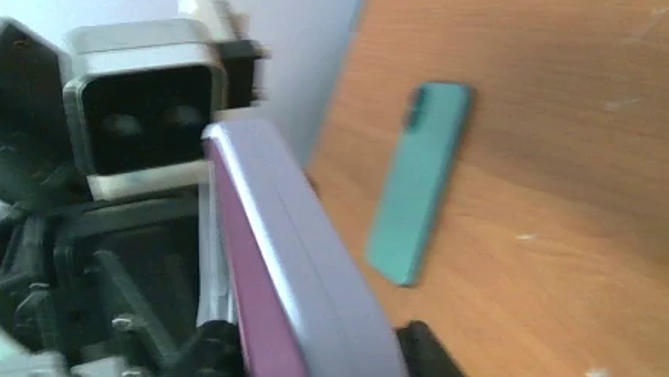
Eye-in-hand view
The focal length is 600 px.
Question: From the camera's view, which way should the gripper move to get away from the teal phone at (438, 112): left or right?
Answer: Left

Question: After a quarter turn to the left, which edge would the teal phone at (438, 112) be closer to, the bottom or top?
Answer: Top

